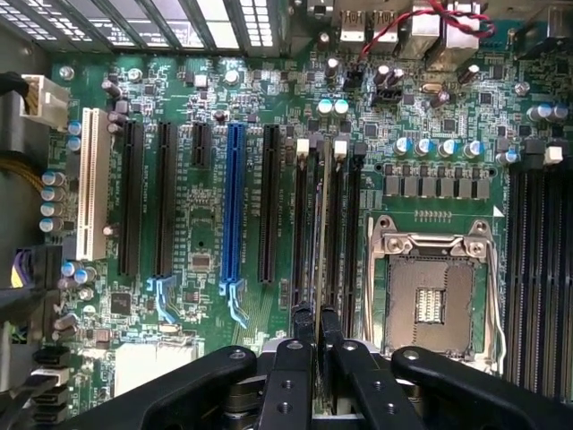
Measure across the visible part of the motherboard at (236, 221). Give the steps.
True size ≈ 27.5 cm
Edges: (46, 235), (509, 203)
Apparent size = √((509 − 46)² + (235 − 203)²) = 464 px
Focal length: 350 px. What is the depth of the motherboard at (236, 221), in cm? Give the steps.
Depth = focal length × true size / apparent size = 350 × 27.5 / 464 = 20.7 cm
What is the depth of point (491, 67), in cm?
20.5
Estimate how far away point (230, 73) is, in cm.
20.7
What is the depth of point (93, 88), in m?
0.210
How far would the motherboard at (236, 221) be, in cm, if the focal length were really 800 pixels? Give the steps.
Depth = focal length × true size / apparent size = 800 × 27.5 / 464 = 47.4 cm
